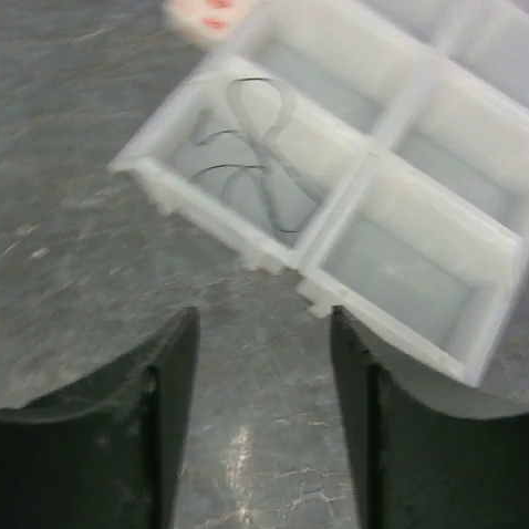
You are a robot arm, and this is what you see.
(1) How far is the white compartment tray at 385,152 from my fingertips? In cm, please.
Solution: 25.2 cm
